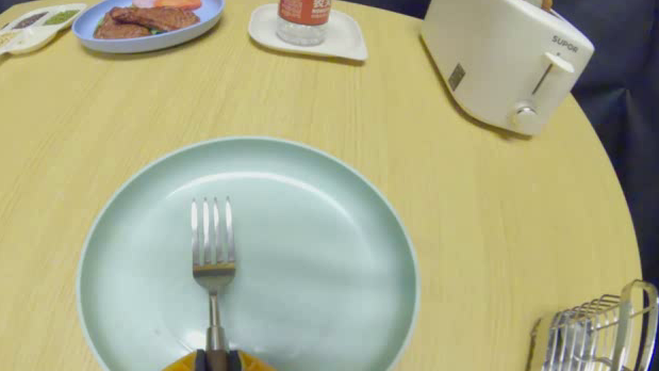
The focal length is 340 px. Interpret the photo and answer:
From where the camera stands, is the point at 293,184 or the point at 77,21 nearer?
the point at 293,184

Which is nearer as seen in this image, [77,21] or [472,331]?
[472,331]

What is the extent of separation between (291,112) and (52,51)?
0.336m

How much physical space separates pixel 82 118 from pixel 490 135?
16.57 inches

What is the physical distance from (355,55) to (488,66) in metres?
0.157

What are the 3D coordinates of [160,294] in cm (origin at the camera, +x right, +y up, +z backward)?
(-9.6, -7.4, -17.4)

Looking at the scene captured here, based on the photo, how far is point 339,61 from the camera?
0.373 metres

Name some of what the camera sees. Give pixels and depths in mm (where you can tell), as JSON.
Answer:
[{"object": "round pale green plate", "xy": [325, 202], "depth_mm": 240}, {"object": "cream-white toaster", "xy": [498, 50]}, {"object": "small white square tray", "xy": [345, 44], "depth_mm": 399}, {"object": "silver metal fork", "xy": [213, 247], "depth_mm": 192}, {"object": "wire cutlery holder", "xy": [583, 349]}]

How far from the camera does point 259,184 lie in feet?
0.776

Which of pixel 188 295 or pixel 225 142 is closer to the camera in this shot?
pixel 188 295

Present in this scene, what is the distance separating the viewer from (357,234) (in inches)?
9.06

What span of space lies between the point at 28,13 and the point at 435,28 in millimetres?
658

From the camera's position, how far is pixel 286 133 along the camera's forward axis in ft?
0.929

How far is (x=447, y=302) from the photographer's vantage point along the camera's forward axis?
225 millimetres

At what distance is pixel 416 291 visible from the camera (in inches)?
7.61

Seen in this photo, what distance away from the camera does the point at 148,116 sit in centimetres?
26.3

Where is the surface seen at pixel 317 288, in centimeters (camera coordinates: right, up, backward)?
(-0.5, -7.2, -20.4)

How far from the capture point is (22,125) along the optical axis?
8.90 inches
